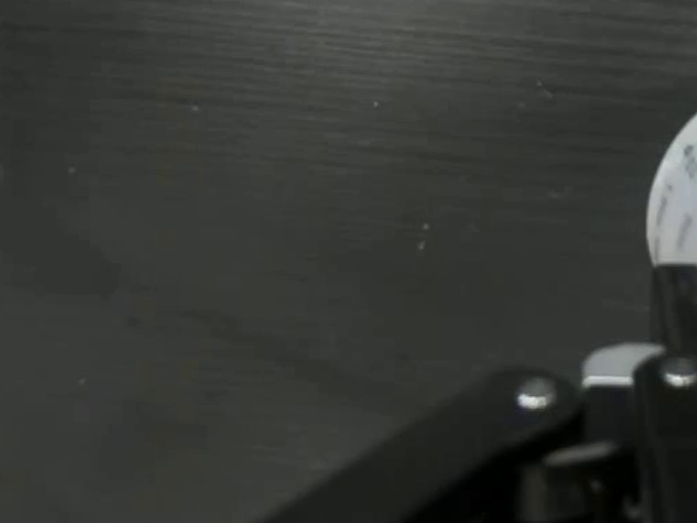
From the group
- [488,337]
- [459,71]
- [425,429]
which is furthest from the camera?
[488,337]

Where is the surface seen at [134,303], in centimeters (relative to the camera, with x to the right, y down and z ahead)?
(-5.6, 1.1, 27.9)

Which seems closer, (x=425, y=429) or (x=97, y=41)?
(x=425, y=429)

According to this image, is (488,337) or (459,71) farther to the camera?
(488,337)

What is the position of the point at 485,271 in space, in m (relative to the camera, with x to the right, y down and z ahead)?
(0.035, 0.003, 0.254)

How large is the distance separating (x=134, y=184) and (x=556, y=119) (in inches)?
4.30

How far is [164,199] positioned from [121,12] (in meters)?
0.047

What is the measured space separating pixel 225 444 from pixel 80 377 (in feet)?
0.141

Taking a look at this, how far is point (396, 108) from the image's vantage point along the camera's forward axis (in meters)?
0.245

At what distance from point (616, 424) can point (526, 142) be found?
0.128 m

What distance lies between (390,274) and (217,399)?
62 mm

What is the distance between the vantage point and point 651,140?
9.20 inches

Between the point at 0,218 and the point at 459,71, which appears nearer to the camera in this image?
the point at 459,71

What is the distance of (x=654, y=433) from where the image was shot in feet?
0.349

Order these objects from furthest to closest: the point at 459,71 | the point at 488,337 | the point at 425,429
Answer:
the point at 488,337, the point at 459,71, the point at 425,429

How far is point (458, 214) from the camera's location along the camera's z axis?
0.251m

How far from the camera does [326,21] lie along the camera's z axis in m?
0.241

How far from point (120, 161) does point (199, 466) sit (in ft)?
0.291

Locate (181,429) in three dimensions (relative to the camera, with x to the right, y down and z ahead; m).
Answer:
(-0.045, 0.046, 0.290)

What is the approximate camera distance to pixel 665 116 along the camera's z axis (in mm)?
231

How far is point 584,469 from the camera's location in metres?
0.118

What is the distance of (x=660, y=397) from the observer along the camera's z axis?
0.389 ft

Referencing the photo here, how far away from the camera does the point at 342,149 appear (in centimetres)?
25.2
